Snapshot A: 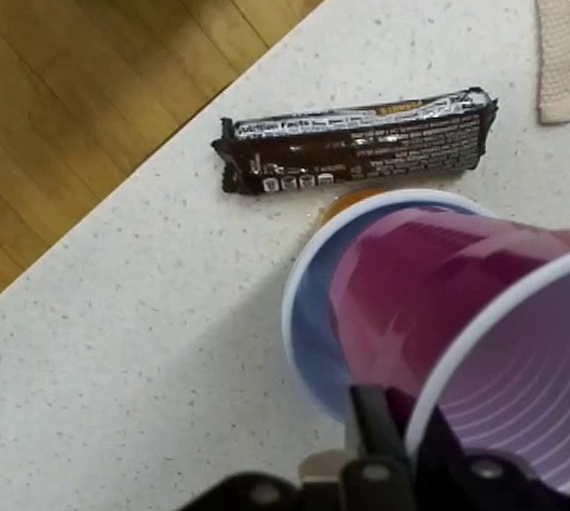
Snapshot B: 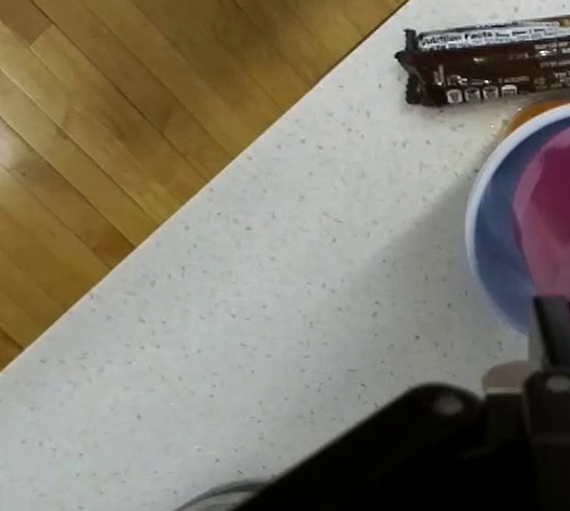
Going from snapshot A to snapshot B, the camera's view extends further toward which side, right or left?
Left.

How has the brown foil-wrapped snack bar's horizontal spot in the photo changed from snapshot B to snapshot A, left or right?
Left.

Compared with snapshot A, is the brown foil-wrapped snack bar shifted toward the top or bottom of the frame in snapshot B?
Top.

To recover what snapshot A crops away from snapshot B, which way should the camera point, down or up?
Down.

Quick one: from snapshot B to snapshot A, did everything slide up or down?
Down.

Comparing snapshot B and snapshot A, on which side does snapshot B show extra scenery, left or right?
Left.

